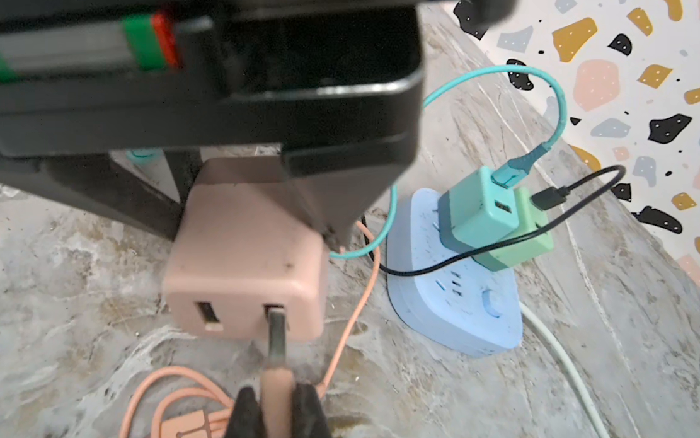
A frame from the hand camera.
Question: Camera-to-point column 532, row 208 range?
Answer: I'd estimate 0.309 metres.

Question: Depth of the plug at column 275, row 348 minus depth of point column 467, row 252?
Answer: -0.203 metres.

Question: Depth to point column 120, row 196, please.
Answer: Around 0.088 metres.

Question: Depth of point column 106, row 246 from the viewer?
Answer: That's 0.205 metres.

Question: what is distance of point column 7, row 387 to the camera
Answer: Somewhere near 0.162 metres.

